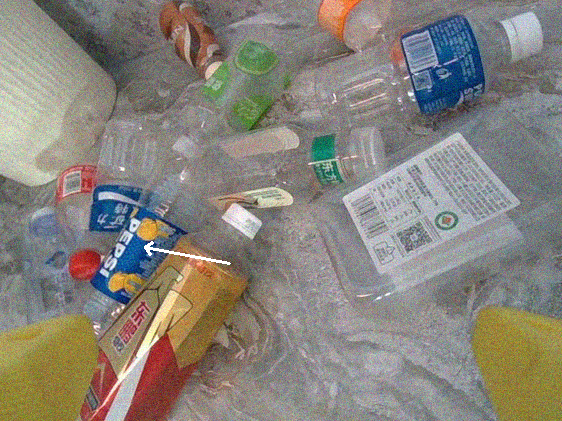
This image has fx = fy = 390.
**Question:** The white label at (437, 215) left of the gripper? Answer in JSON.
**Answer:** {"value": false}

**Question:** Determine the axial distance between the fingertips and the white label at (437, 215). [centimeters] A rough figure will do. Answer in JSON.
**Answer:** {"value_cm": 12}

